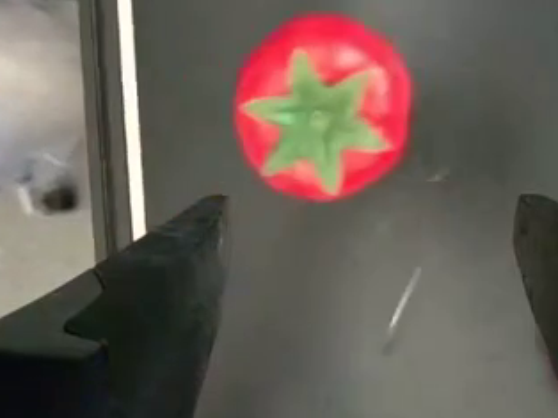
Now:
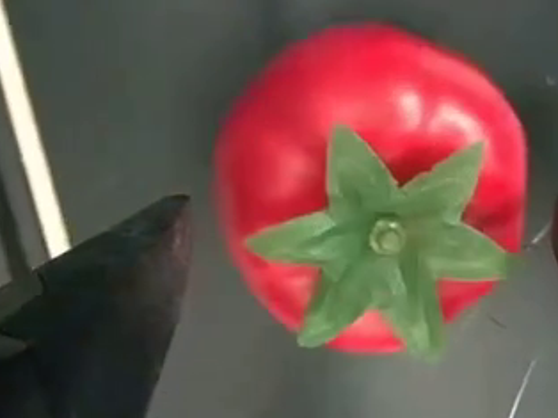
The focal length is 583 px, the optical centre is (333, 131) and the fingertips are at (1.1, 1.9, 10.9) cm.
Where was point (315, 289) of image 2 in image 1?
[276, 138]
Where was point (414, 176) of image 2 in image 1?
[334, 84]
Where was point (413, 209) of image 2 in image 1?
[331, 103]
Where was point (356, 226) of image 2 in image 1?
[302, 109]
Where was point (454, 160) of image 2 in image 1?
[354, 78]
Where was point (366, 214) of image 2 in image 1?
[308, 104]
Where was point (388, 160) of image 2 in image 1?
[322, 75]
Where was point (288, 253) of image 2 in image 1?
[265, 115]
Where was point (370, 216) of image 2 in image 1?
[311, 106]
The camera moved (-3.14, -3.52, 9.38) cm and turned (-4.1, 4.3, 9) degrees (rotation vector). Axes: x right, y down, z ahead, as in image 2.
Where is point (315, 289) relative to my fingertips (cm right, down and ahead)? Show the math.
Match in image 1: (276, 138)
Lens distortion: small
Corrected for the turn = (276, 138) rotated by (4.1, -4.3, -9) degrees = (230, 109)
Parallax in y = 109 - 289 = -180 px
Pixels from centre = 109 - 131 = -22 px
Depth = (focal length * move down - pixels from centre * move ahead) / parallax = (583 * (-3.52) - (-22) * 9.38) / (-180) = (-2052.16 - (-206.36)) / (-180) = -1845.8 / (-180) = 10.3 cm
Right of the camera = (x - centre x) * depth / focal length = (315 - 333) * 10.3 / 583 = -0.3 cm
Down from the camera = (y - centre y) * depth / focal length = (289 - 131) * 10.3 / 583 = 2.8 cm
From the fingertips = (right, down, depth) - fingertips = (-0.3, 2.8, 10.3) - (1.1, 1.9, 10.9) = (-1.4, 0.9, -0.6) cm
Would closing now pinch that exact spot? yes
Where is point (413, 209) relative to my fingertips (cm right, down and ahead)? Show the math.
Match in image 1: (331, 103)
Lens distortion: small
Corrected for the turn = (331, 103) rotated by (4.1, -4.3, -9) degrees = (279, 65)
Parallax in y = 65 - 209 = -144 px
Pixels from centre = 65 - 131 = -66 px
Depth = (focal length * move down - pixels from centre * move ahead) / parallax = (583 * (-3.52) - (-66) * 9.38) / (-144) = (-2052.16 - (-619.08)) / (-144) = -1433.08 / (-144) = 10.0 cm
Right of the camera = (x - centre x) * depth / focal length = (413 - 333) * 10.0 / 583 = 1.4 cm
Down from the camera = (y - centre y) * depth / focal length = (209 - 131) * 10.0 / 583 = 1.3 cm
From the fingertips = (right, down, depth) - fingertips = (1.4, 1.3, 10.0) - (1.1, 1.9, 10.9) = (0.3, -0.6, -0.9) cm
Would closing now pinch that exact spot? yes
